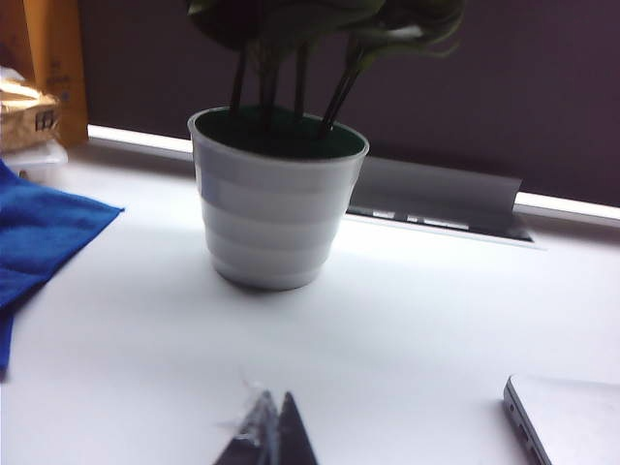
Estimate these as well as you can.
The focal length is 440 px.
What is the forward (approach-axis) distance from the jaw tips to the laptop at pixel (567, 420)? Approx. 5.0 inches.
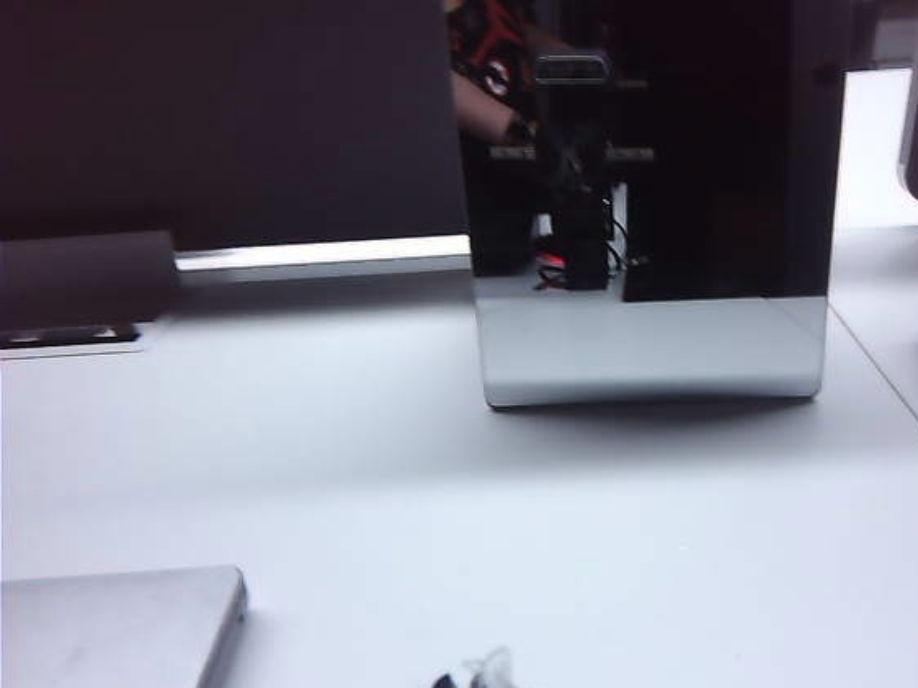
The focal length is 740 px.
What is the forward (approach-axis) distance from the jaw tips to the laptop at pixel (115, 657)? Approx. 4.9 inches.
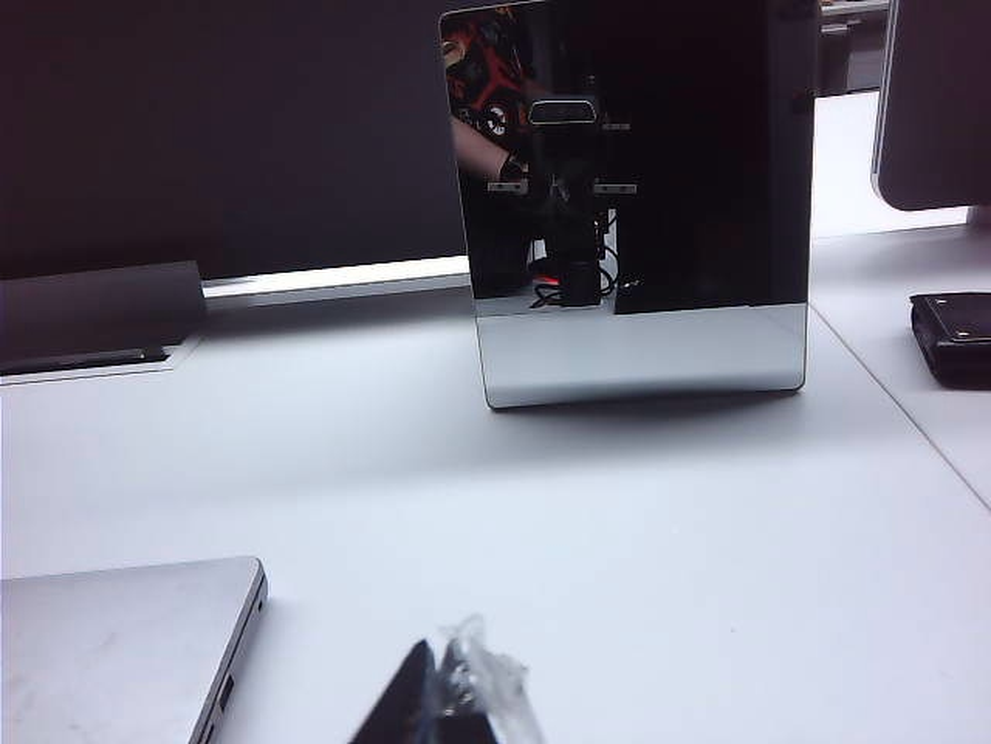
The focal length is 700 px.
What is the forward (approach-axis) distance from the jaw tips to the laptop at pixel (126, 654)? Approx. 4.6 inches.
